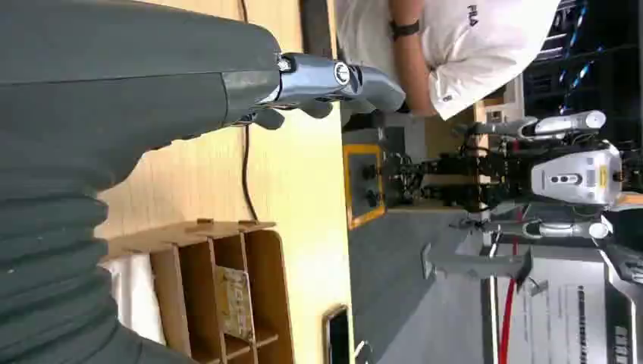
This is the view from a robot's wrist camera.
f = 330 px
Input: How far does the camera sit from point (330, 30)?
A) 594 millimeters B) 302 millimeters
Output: A)
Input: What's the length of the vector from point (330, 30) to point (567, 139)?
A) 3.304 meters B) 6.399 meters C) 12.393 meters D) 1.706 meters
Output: D)
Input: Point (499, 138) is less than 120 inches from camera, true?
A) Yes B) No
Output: A)
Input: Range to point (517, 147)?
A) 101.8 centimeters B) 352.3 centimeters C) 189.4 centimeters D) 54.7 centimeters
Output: C)
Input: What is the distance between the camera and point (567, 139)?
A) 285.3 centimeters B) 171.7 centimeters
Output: B)
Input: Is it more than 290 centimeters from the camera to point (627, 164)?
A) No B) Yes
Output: A)
